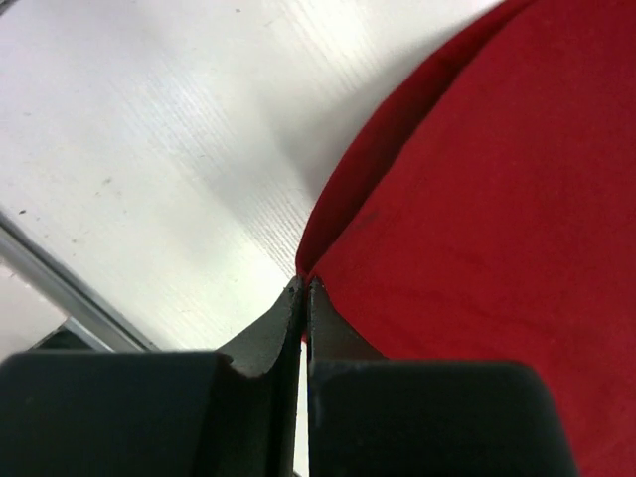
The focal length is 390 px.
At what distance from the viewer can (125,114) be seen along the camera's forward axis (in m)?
0.222

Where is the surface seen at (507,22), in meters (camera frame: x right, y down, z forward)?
(0.104, -0.125, 0.219)

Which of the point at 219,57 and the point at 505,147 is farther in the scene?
the point at 505,147

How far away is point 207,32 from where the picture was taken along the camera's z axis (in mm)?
210

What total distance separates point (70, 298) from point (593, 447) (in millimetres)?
461

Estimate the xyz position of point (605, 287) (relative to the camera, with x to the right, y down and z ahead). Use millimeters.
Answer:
(218, 36, 297)

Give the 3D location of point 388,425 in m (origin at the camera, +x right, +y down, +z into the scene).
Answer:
(0.005, 0.014, 0.030)

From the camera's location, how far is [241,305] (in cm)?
27.4

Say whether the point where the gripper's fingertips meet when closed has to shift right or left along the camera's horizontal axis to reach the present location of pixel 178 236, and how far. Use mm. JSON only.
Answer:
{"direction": "left", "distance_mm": 87}

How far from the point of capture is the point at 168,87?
0.219 metres

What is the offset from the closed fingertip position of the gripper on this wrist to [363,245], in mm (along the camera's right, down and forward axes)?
(33, -22, 103)

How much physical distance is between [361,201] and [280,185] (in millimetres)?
52

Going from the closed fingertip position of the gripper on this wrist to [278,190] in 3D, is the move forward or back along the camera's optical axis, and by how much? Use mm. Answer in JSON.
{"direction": "forward", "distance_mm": 98}

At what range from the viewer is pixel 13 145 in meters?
0.223

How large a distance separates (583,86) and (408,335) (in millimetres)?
199

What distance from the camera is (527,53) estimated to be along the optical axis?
0.225 meters

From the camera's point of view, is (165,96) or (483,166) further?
(483,166)

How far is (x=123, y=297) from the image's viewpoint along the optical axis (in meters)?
0.264

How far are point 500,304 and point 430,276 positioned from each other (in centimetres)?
6.5

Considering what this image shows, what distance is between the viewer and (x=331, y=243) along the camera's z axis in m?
0.240

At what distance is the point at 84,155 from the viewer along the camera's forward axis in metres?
0.228

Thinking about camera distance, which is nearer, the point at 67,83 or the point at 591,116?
the point at 67,83

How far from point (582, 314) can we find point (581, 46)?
0.197 metres

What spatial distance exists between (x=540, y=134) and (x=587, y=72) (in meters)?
0.044

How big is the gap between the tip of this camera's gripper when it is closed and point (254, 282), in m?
0.127
